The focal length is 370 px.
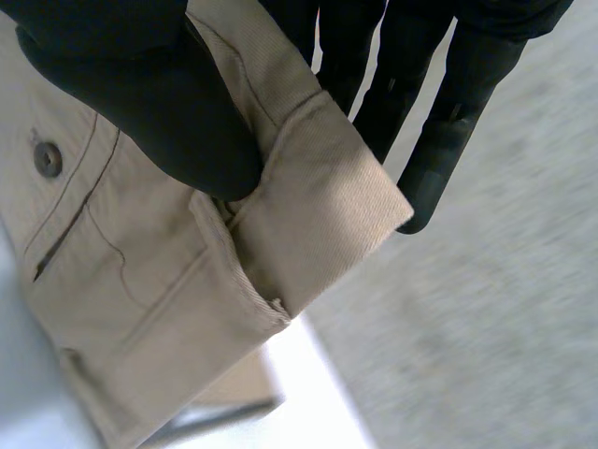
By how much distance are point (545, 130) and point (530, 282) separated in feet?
0.700

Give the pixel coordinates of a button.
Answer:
(48, 158)

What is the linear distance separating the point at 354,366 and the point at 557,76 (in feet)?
1.667

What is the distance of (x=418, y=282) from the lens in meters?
0.546

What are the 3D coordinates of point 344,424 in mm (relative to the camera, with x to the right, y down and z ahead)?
(76, 316, 571)

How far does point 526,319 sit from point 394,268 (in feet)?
0.625

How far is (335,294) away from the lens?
57.6cm

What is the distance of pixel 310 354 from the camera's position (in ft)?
1.920

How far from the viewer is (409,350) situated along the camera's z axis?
0.548 metres

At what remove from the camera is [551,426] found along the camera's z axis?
500 millimetres

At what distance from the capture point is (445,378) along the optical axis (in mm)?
535

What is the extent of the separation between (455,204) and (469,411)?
0.981 ft

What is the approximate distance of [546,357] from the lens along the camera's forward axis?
50.3 cm

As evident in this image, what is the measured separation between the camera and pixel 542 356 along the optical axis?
0.504 metres

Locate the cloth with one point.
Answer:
(140, 270)

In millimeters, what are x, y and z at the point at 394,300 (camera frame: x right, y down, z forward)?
(149, 119, 554)
